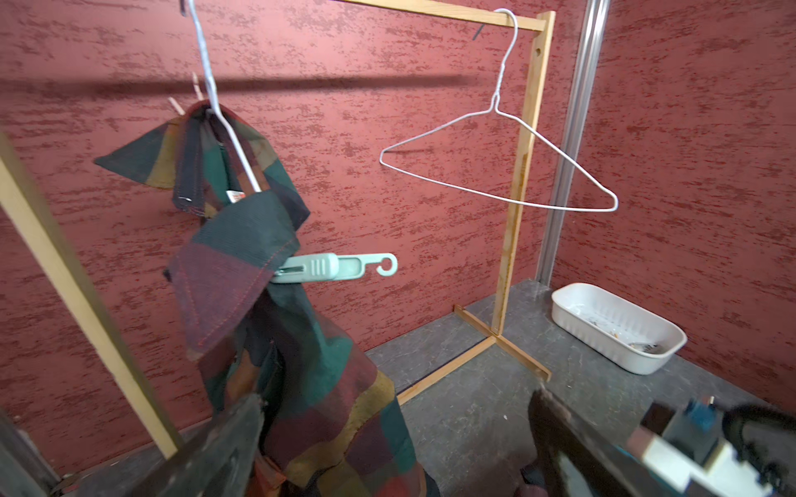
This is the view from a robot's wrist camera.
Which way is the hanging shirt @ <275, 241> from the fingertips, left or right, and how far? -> Left 7.0 cm.
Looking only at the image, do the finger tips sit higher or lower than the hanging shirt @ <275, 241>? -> Lower.
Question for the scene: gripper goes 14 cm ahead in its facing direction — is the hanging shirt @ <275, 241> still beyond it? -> No.
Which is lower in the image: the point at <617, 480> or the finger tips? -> The point at <617, 480>.
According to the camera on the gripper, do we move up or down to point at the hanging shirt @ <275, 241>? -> Up.
